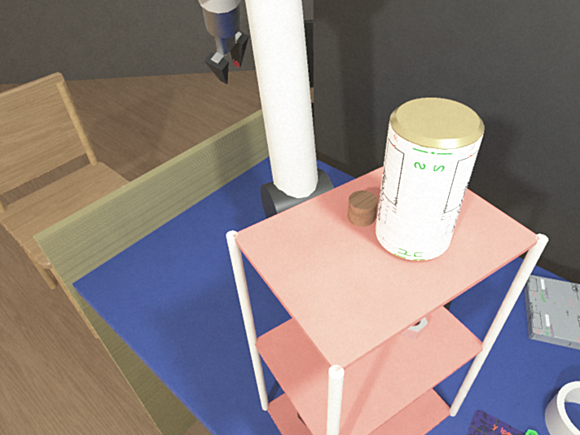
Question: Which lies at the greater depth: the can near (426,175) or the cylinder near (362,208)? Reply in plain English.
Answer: Probably the cylinder.

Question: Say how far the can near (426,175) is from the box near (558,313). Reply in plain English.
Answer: About 592 millimetres.

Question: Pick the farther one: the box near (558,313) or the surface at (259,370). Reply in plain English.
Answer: The box near (558,313) lies farther out.

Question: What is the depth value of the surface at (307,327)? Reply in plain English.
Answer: About 328 millimetres from the camera.

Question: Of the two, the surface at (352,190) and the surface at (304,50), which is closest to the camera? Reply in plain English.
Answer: The surface at (352,190) is in front.

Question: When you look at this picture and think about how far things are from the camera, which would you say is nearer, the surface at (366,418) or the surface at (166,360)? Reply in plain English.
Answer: The surface at (366,418) is closest.

